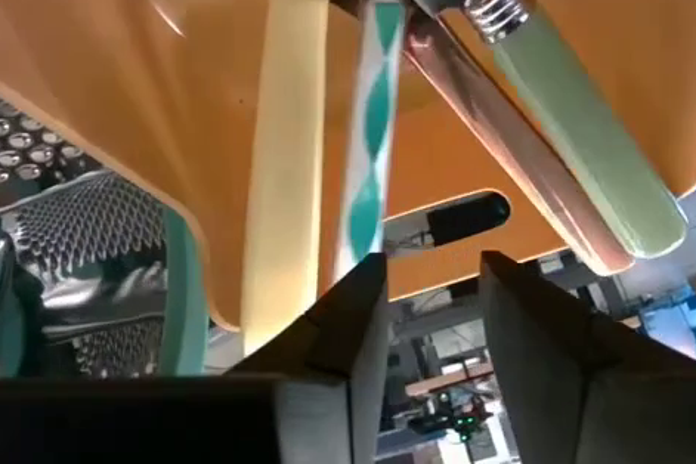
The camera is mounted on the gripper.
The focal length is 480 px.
**Question:** Looking at the image, is the pale wooden handle at (282, 220) situated on the gripper's left or right?
**Answer:** Left.

**Question:** Estimate the vertical offset, in the tool frame, from the end-effector axis to the pale wooden handle at (282, 220).
**Answer:** 0.014 m up.

